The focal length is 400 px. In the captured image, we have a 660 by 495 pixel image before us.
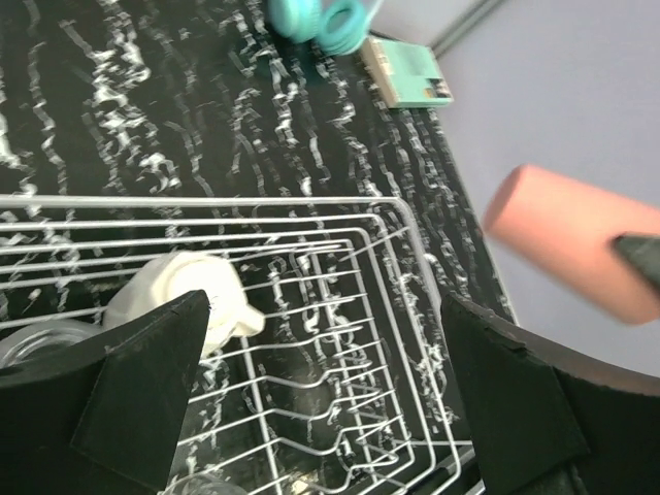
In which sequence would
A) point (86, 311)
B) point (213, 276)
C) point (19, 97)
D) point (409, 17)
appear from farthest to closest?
point (409, 17) → point (19, 97) → point (86, 311) → point (213, 276)

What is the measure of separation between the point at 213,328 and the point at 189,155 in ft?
0.852

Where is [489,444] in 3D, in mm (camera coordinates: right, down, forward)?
(43, 52, 108)

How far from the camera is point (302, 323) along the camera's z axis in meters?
0.459

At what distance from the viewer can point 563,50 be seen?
701 millimetres

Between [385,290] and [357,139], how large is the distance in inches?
9.73

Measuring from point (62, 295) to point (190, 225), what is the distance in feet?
0.437

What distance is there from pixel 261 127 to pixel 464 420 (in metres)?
0.488

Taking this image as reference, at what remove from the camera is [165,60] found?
18.58 inches

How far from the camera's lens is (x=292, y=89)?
1.925ft

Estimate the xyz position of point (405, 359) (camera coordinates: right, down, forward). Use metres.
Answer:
(0.097, 0.142, 0.527)

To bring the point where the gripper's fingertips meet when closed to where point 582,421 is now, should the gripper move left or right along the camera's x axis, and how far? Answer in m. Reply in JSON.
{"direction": "right", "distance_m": 0.046}

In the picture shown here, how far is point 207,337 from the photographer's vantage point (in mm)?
255

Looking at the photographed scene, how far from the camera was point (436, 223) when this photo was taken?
26.96 inches

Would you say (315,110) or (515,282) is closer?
(315,110)

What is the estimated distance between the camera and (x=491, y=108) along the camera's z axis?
0.811m

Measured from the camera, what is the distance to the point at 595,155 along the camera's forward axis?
68.2 centimetres

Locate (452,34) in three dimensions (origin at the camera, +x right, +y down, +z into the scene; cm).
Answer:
(25.4, -45.7, 83.9)

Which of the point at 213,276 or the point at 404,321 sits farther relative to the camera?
the point at 404,321

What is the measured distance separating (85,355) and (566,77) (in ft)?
2.765

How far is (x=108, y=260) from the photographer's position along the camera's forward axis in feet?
1.180

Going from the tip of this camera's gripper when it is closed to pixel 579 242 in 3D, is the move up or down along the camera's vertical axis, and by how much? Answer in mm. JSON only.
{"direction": "up", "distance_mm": 25}

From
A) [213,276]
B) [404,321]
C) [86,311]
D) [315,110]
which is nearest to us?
[213,276]

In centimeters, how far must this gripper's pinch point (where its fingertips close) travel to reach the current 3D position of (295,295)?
32.2

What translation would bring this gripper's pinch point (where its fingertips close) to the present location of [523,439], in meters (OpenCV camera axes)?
(0.045, 0.023, -0.060)

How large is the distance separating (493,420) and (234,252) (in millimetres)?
367

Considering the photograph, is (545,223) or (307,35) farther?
(307,35)
